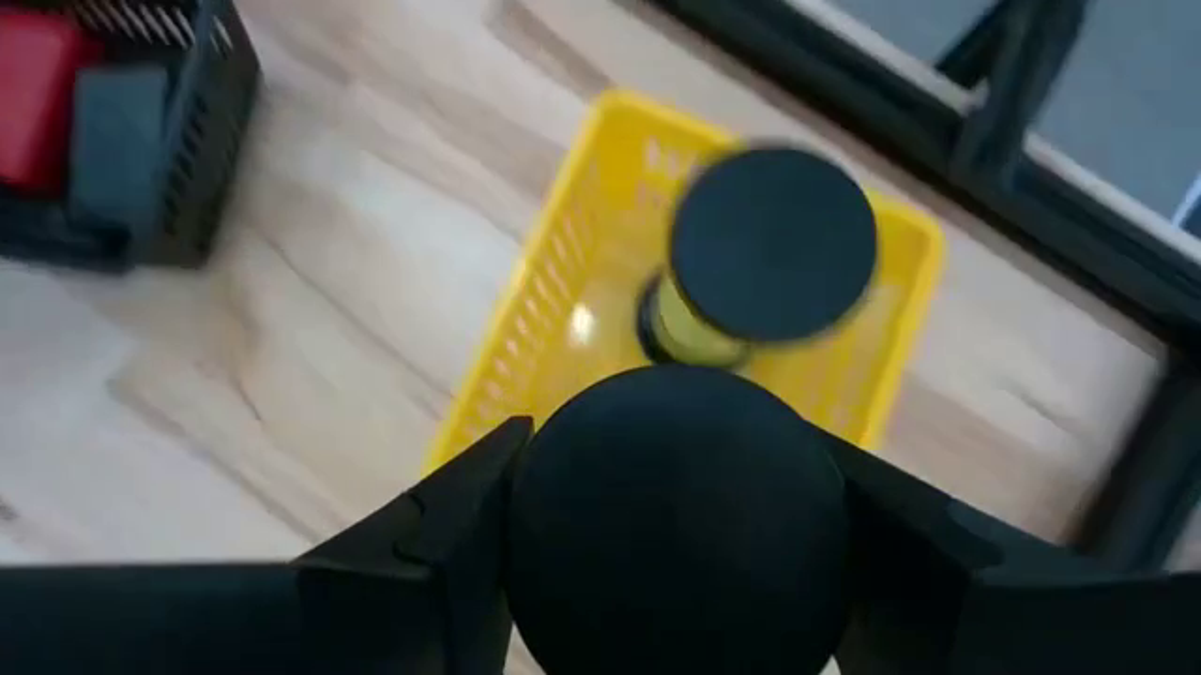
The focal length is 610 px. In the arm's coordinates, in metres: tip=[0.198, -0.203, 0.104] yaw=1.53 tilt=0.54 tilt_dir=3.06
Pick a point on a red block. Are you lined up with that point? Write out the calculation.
Red block: pixel (47, 49)
Where the gripper would land: (660, 444)
Offset right in the image ≈ -0.212 m
Offset up in the image ≈ 0.141 m
Image right, in the arm's axes = (cos(yaw), sin(yaw)) = (cos(1.53), sin(1.53)) = (0.041, 0.999)
Image up, in the arm's axes = (-sin(yaw), cos(yaw)) = (-0.999, 0.041)
Move = offset right × image right + offset up × image up = -0.212 × (0.041, 0.999) + 0.141 × (-0.999, 0.041) = (-0.150, -0.206) m
New position = tip + move = (0.198, -0.203) + (-0.150, -0.206) = (0.048, -0.409) m
Distance to move = √((-0.150)² + (-0.206)²) = 0.255 m
Lined up (within 0.02 m)? 0.255 ≥ 0.02, so no
